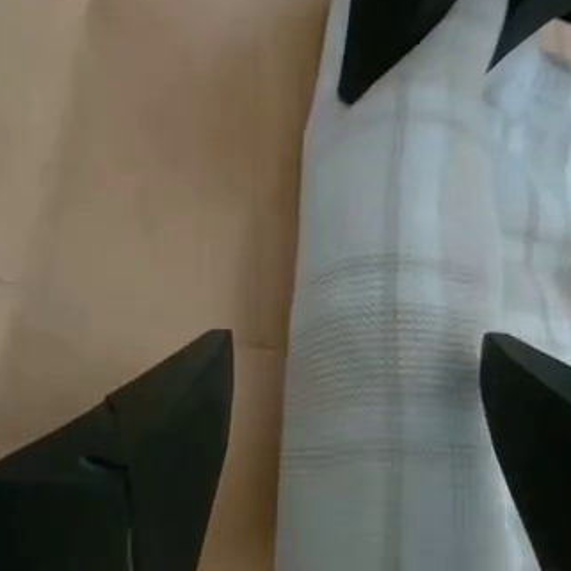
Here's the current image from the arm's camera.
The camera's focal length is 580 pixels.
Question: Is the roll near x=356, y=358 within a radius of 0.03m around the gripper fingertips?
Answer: yep

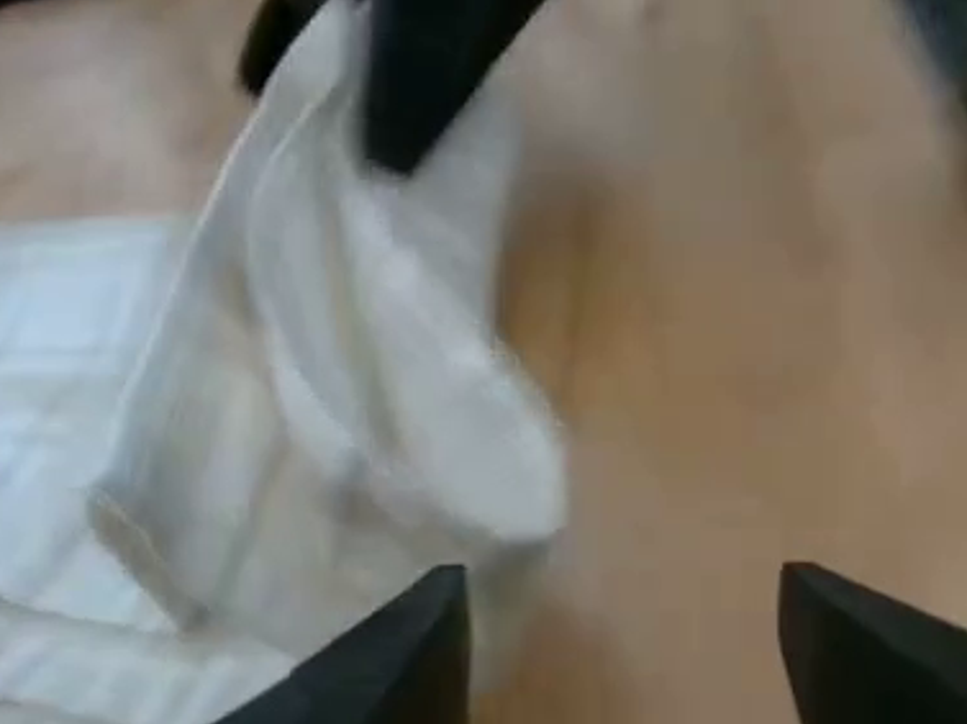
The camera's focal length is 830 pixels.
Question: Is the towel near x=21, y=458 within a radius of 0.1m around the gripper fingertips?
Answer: nope

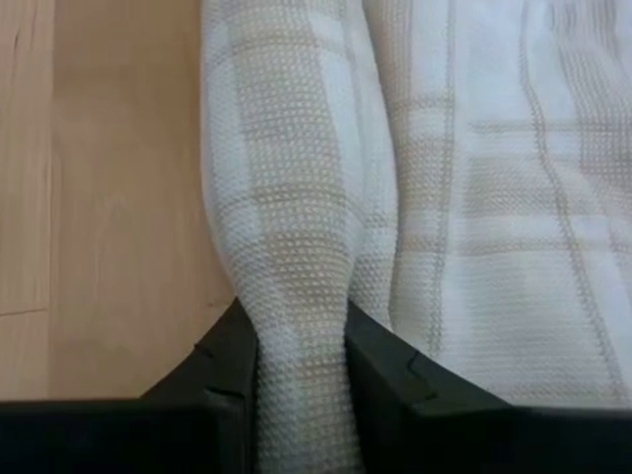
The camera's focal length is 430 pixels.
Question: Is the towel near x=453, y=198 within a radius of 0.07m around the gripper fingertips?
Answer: yep

